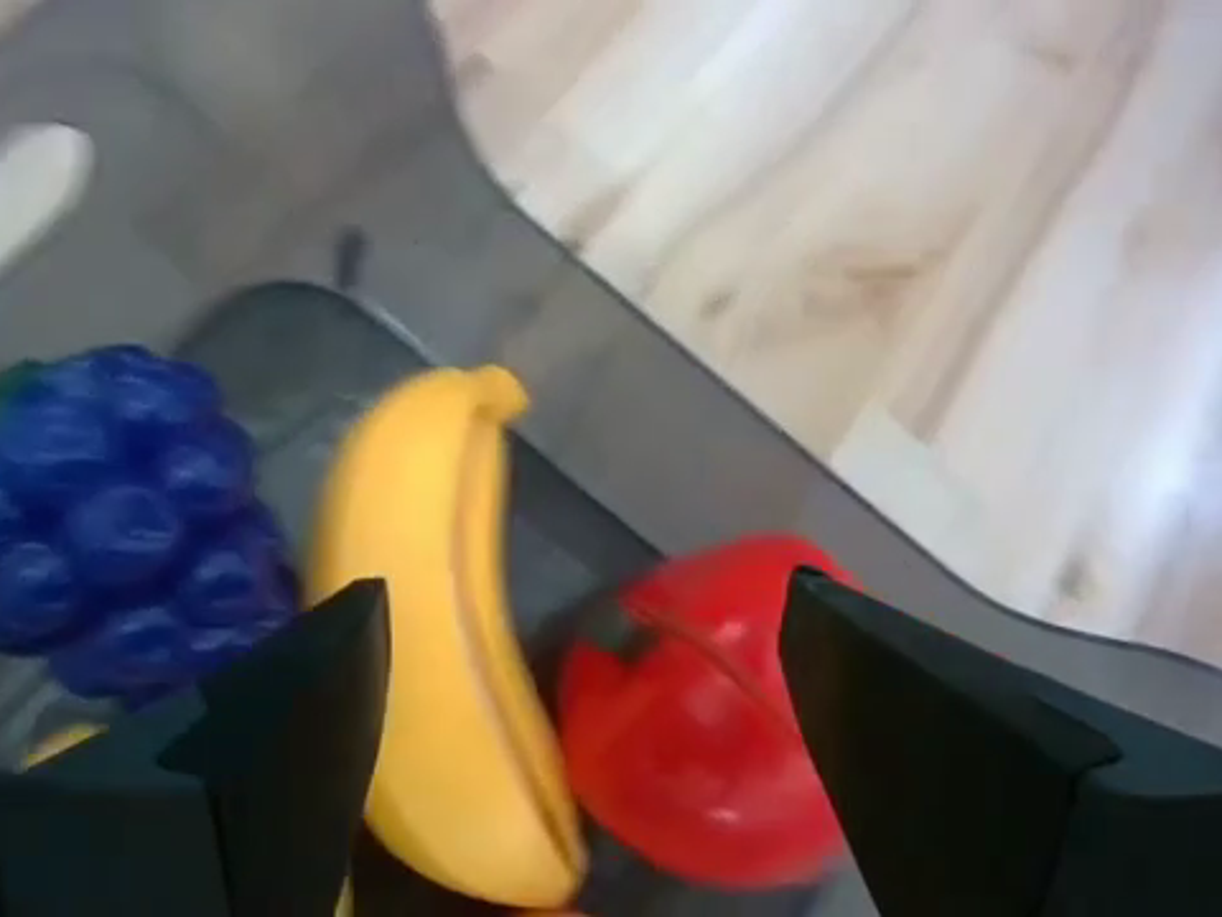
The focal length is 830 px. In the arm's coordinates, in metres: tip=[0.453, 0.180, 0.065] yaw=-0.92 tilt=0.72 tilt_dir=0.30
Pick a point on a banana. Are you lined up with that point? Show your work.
Banana: at (434, 612)
Where the gripper would land, going straight down: (520, 634)
Gap right in the picture ≈ -0.015 m
Gap up in the picture ≈ 0.003 m
Picture right, in the arm's axes = (cos(yaw), sin(yaw)) = (cos(-0.92), sin(-0.92)) = (0.606, -0.796)
Picture up, in the arm's axes = (-sin(yaw), cos(yaw)) = (0.796, 0.606)
Move = gap right × picture right + gap up × picture up = -0.015 × (0.606, -0.796) + 0.003 × (0.796, 0.606) = (-0.007, 0.014) m
Goal = tip + move = (0.453, 0.180) + (-0.007, 0.014) = (0.446, 0.194) m
Distance to move = √((-0.007)² + 0.014²) = 0.016 m
Lined up (within 0.02 m)? 0.016 < 0.02, so yes
